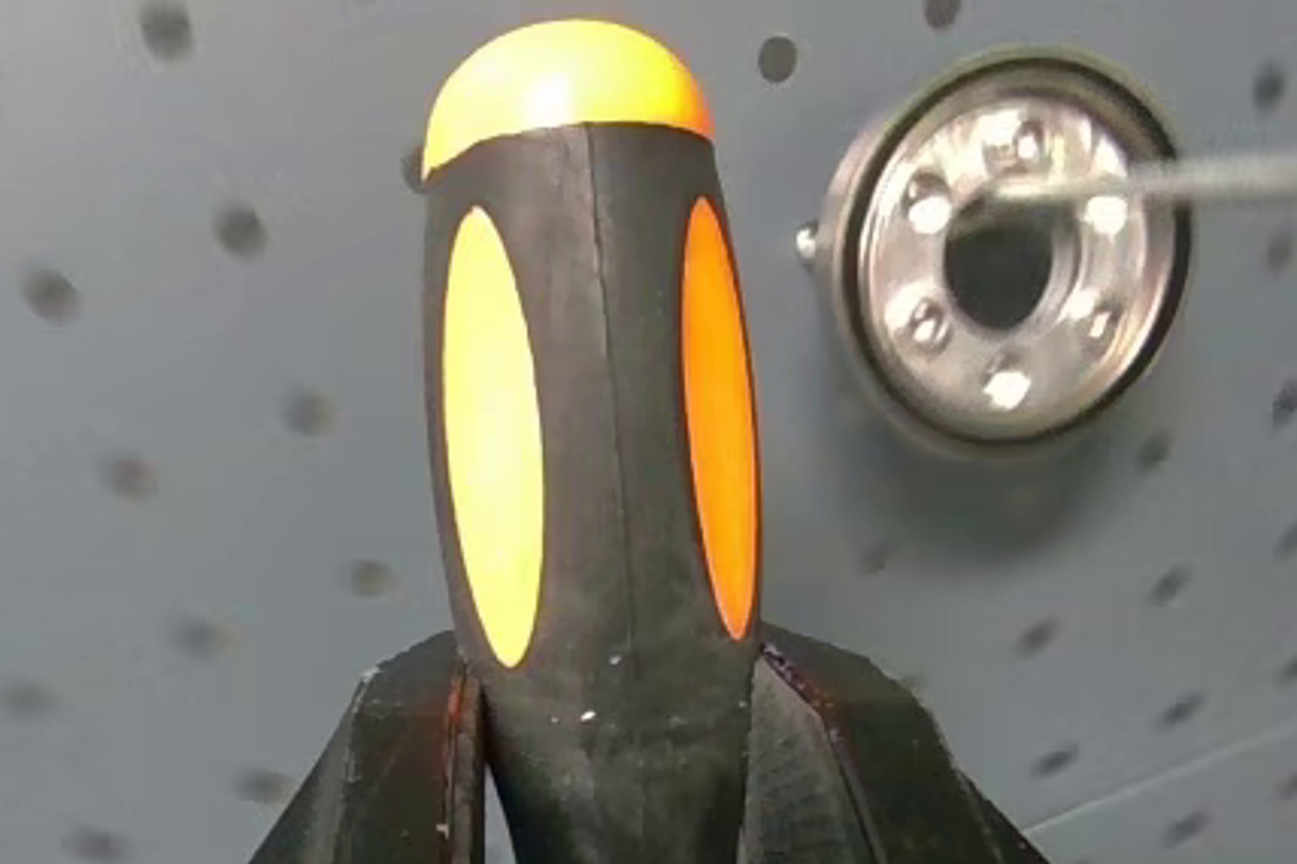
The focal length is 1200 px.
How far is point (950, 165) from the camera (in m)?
0.154
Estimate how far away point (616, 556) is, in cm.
8.4
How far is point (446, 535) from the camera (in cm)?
9.3
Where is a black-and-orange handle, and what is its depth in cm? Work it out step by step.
Position in the image: (595, 453)
Edges: (457, 614), (756, 589)
Size in pixels = √((756 - 457)² + (614 - 589)²) = 300 px
Actual size ≈ 2.2 cm
Depth = focal length × actual size / size in pixels = 1200 × 2.2 / 300 = 8.8 cm
